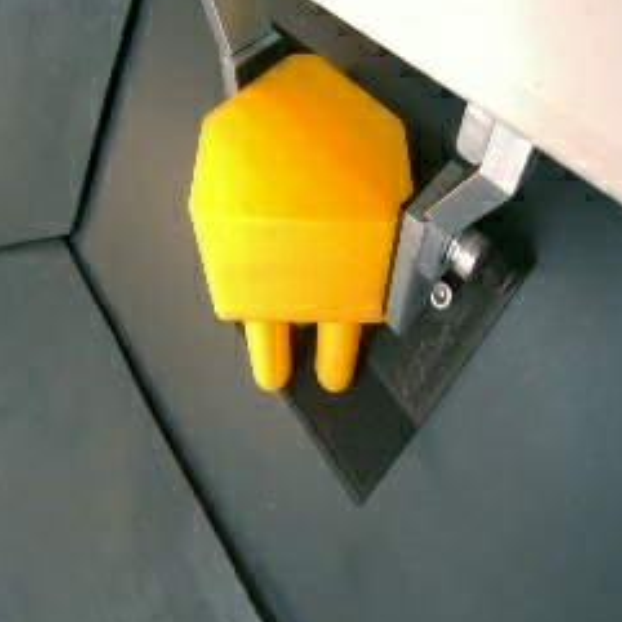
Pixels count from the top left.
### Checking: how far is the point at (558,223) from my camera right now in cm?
Measured from the camera, the point at (558,223) is 16.3 cm away.

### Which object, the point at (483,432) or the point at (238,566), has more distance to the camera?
Given the point at (483,432) and the point at (238,566), the farther one from the lens is the point at (238,566).

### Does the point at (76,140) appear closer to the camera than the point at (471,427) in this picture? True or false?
False

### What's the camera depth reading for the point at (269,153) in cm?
The point at (269,153) lies at roughly 12.2 cm from the camera.

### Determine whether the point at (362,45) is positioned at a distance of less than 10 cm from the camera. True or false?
False

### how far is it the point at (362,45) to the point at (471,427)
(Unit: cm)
The Euclidean distance from the point at (362,45) to the point at (471,427) measures 15.1 cm.

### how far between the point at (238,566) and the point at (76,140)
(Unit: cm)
A string stretched from the point at (238,566) to the point at (76,140) would measure 27.5 cm.

